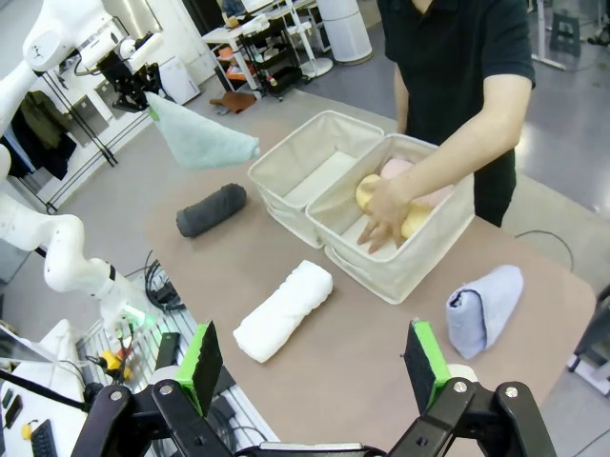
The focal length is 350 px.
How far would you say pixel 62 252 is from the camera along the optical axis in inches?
27.99

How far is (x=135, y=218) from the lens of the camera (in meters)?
2.792

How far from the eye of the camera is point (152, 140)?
3673 millimetres

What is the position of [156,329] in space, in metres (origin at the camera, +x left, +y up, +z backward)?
(0.458, -0.284, -0.978)

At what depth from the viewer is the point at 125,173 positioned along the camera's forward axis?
342.6 centimetres

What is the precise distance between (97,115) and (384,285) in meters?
4.295

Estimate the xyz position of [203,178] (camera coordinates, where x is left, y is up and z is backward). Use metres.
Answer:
(0.339, 0.198, -1.111)

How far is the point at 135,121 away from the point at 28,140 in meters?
1.469

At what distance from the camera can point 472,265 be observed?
626 millimetres

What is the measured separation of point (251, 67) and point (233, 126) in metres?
0.604

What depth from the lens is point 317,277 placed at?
650 mm

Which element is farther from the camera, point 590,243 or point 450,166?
point 590,243

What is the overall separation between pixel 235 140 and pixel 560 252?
1616 mm

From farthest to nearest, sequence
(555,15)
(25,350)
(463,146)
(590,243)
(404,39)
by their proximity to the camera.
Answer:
1. (555,15)
2. (590,243)
3. (25,350)
4. (404,39)
5. (463,146)

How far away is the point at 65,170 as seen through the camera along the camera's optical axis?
11.420 feet

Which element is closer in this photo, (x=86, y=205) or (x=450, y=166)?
(x=450, y=166)

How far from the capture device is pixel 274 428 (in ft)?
1.861

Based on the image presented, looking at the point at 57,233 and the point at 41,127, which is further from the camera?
the point at 41,127

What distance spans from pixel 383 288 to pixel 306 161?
438 mm

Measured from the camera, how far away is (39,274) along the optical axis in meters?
3.011

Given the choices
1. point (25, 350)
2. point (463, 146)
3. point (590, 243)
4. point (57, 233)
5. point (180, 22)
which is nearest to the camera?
point (463, 146)

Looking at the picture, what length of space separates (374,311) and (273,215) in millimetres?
366

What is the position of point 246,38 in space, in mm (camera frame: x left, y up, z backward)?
(512, 1735, -2642)
